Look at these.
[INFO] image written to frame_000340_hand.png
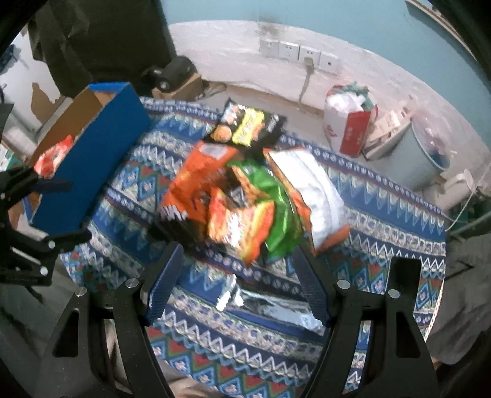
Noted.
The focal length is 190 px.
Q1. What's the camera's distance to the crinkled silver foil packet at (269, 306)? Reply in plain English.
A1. Around 21.5 centimeters.

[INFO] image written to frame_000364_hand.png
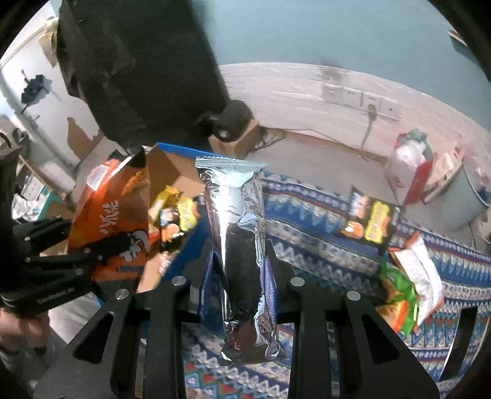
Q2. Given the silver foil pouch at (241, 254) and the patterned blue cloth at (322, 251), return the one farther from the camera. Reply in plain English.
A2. The patterned blue cloth, it's more distant.

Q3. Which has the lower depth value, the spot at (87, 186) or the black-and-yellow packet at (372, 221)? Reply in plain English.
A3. Going with the spot at (87, 186).

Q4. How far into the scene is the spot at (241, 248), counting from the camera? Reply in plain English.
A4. Depth: 10.5 centimeters.

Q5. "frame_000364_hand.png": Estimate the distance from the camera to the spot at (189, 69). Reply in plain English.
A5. 65.6 centimeters from the camera.

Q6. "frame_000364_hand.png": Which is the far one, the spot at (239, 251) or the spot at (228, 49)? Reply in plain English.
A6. The spot at (228, 49) lies farther out.

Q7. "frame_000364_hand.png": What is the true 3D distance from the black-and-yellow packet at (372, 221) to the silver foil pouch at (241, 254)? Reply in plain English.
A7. Close to 24.1 centimeters.

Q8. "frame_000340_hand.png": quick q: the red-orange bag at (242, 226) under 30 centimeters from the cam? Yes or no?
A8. Yes

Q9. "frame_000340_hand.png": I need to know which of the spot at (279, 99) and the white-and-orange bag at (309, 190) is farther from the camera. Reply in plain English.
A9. The spot at (279, 99), by depth.

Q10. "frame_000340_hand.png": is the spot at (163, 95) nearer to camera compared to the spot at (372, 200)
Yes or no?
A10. No

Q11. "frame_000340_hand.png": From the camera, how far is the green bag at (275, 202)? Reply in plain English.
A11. It's about 21.0 centimeters away.

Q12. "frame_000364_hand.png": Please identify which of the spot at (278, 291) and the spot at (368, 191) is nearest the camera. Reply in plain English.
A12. The spot at (278, 291) is closer to the camera.

